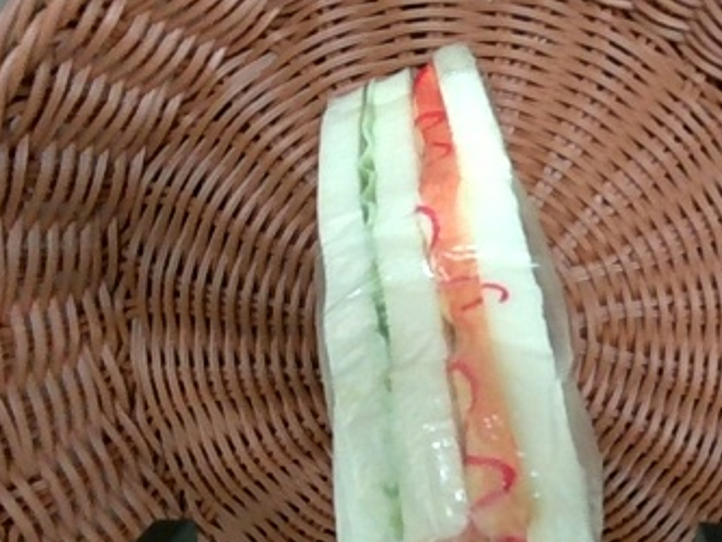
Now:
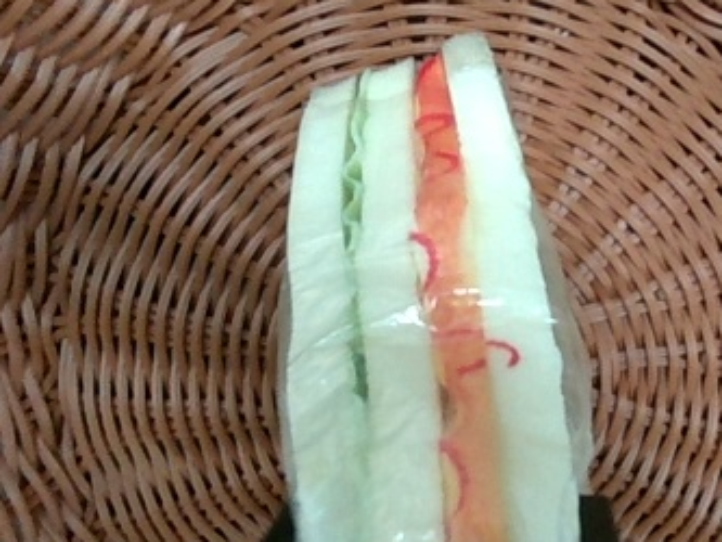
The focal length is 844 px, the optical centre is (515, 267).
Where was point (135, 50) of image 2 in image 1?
[185, 73]
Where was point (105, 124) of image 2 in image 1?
[162, 135]
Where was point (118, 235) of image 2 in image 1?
[176, 228]
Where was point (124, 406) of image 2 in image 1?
[187, 372]
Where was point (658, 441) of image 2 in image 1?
[638, 380]
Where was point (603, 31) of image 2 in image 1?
[575, 37]
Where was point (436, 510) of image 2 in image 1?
[454, 408]
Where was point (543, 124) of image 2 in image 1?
[527, 117]
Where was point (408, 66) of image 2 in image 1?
[406, 74]
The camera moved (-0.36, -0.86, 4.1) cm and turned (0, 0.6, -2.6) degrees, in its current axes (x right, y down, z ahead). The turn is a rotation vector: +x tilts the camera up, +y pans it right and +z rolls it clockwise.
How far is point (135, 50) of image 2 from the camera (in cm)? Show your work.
In image 1: (185, 73)
Lens distortion: small
Corrected for the turn = (185, 73) rotated by (0, -0.6, 2.6) degrees = (184, 57)
Shift in x = 184 - 135 = 49 px
Pixels from centre = 184 - 515 = -331 px
Depth = (focal length · move right - pixels from centre · move ahead) / shift = (844 · (-0.36) - (-331) · 4.1) / 49 = (-303.84 - (-1357.1)) / 49 = 1053.26 / 49 = 21.5 cm
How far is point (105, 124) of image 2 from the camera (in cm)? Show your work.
In image 1: (162, 135)
Lens distortion: small
Corrected for the turn = (162, 135) rotated by (0, -0.6, 2.6) degrees = (158, 118)
Shift in x = 158 - 105 = 53 px
Pixels from centre = 158 - 515 = -357 px
Depth = (focal length · move right - pixels from centre · move ahead) / shift = (844 · (-0.36) - (-357) · 4.1) / 53 = (-303.84 - (-1463.7)) / 53 = 1159.86 / 53 = 21.9 cm
